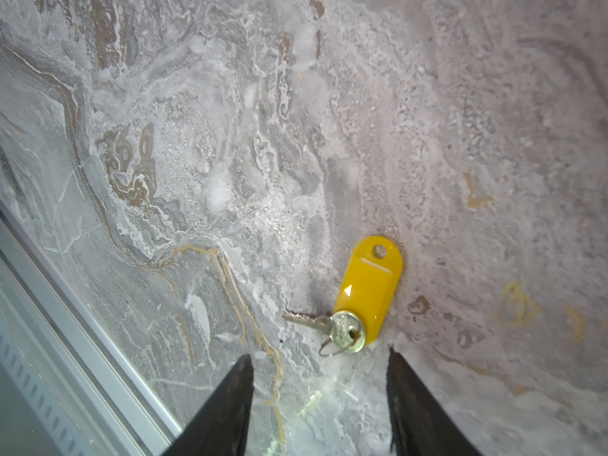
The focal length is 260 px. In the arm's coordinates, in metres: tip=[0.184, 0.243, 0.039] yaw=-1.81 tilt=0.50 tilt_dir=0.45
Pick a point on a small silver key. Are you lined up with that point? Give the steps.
Small silver key: at (341, 330)
Where the gripper would land: (332, 337)
Gap right in the image ≈ 0.004 m
Gap up in the image ≈ 0.005 m
Image right, in the arm's axes = (cos(yaw), sin(yaw)) = (cos(-1.81), sin(-1.81)) = (-0.237, -0.972)
Image up, in the arm's axes = (-sin(yaw), cos(yaw)) = (0.972, -0.237)
Move = gap right * image right + gap up * image up = 0.004 * (-0.237, -0.972) + 0.005 * (0.972, -0.237) = (0.004, -0.005) m
Target = tip + move = (0.184, 0.243) + (0.004, -0.005) = (0.188, 0.238) m
Distance to move = sqrt(0.004^2 + (-0.005)^2) = 0.006 m
Lined up (within 0.02 m)? 0.006 < 0.02, so yes
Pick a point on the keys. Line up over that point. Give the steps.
Keys: at (366, 292)
Where the gripper would land: (332, 337)
Gap right in the image ≈ 0.014 m
Gap up in the image ≈ 0.021 m
Image right, in the arm's axes = (cos(yaw), sin(yaw)) = (cos(-1.81), sin(-1.81)) = (-0.237, -0.972)
Image up, in the arm's axes = (-sin(yaw), cos(yaw)) = (0.972, -0.237)
Move = gap right * image right + gap up * image up = 0.014 * (-0.237, -0.972) + 0.021 * (0.972, -0.237) = (0.017, -0.019) m
Target = tip + move = (0.184, 0.243) + (0.017, -0.019) = (0.201, 0.224) m
Distance to move = sqrt(0.017^2 + (-0.019)^2) = 0.025 m
Lined up before moving (within 0.02 m)? 0.025 >= 0.02, so no
